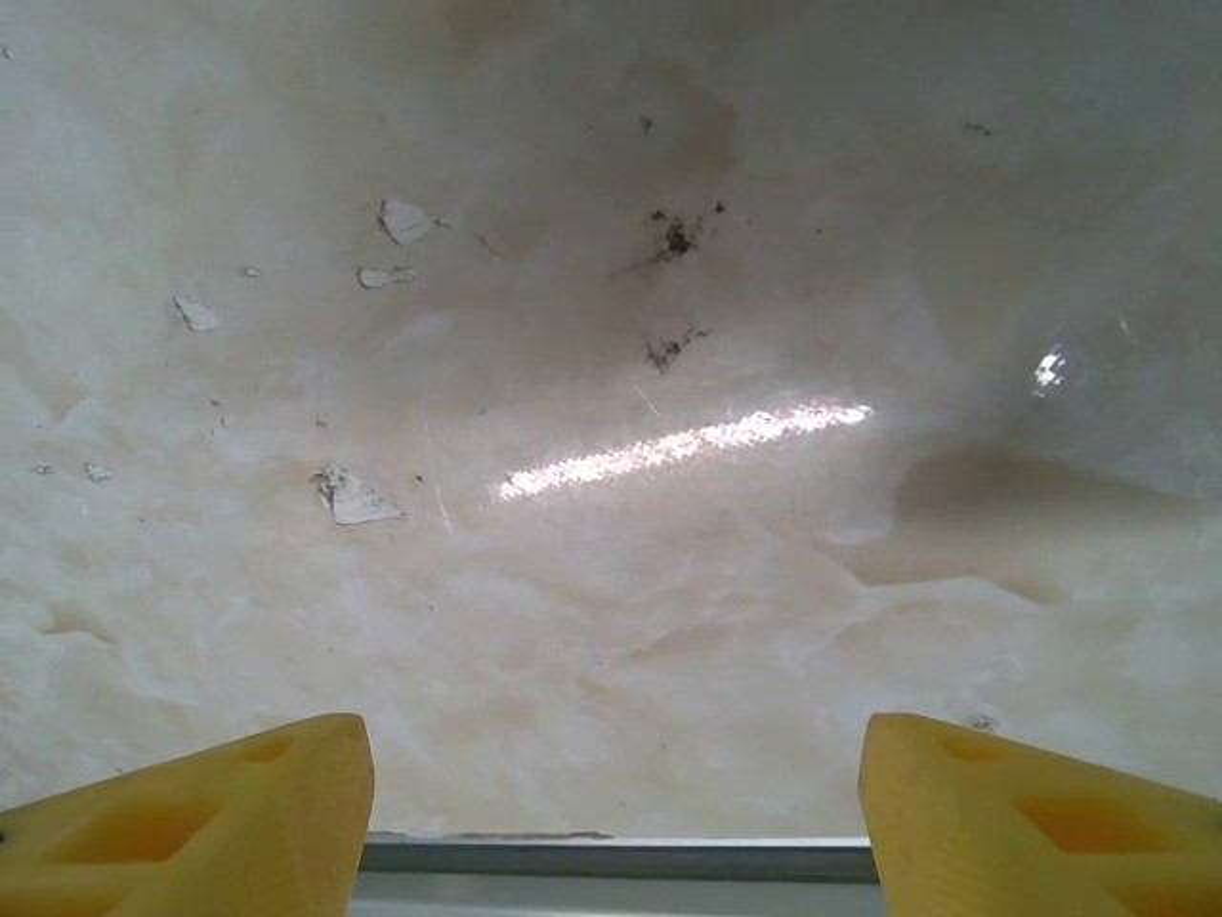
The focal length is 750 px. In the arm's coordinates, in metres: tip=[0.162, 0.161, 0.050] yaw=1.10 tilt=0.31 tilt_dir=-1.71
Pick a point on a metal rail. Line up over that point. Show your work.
Metal rail: at (611, 860)
Spot straight below the gripper: (686, 546)
Gap right in the image ≈ -0.015 m
Gap up in the image ≈ -0.115 m
Image right, in the arm's axes = (cos(yaw), sin(yaw)) = (cos(1.10), sin(1.10)) = (0.454, 0.891)
Image up, in the arm's axes = (-sin(yaw), cos(yaw)) = (-0.891, 0.454)
Move = gap right × image right + gap up × image up = -0.015 × (0.454, 0.891) + (-0.115) × (-0.891, 0.454) = (0.096, -0.066) m
Target = tip + move = (0.162, 0.161) + (0.096, -0.066) = (0.258, 0.095) m
Length of the move = √(0.096² + (-0.066)²) = 0.116 m
Lined up before moving (within 0.02 m)? 0.116 ≥ 0.02, so no
